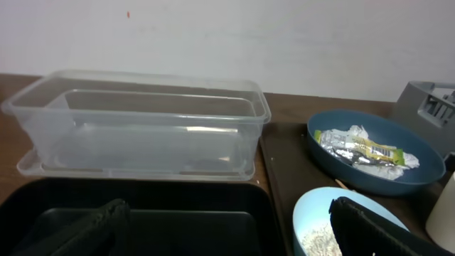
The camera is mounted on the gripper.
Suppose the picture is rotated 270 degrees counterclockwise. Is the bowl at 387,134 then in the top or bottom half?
bottom
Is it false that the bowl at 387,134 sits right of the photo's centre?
no
